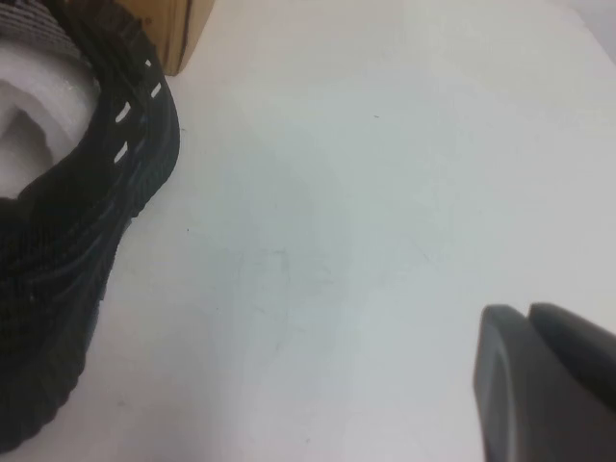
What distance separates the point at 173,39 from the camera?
13.15 inches

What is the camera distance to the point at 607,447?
2.70 inches

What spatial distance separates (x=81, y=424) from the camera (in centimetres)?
17.6

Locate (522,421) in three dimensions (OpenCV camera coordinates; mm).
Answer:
(30, 25, 79)

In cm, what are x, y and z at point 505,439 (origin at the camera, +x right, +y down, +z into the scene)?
(3.6, 3.5, 10.2)

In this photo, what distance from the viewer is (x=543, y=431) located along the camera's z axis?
7.3cm

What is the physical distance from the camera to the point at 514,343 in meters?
0.098

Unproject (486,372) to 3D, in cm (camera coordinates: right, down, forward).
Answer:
(3.7, 2.7, 11.5)

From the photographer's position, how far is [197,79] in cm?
35.1

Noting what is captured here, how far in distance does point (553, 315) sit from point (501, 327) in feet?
0.037

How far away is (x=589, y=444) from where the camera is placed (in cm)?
6.9

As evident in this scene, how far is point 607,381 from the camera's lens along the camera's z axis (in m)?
0.088

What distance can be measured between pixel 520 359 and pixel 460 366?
0.486 feet

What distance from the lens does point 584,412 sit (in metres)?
0.077
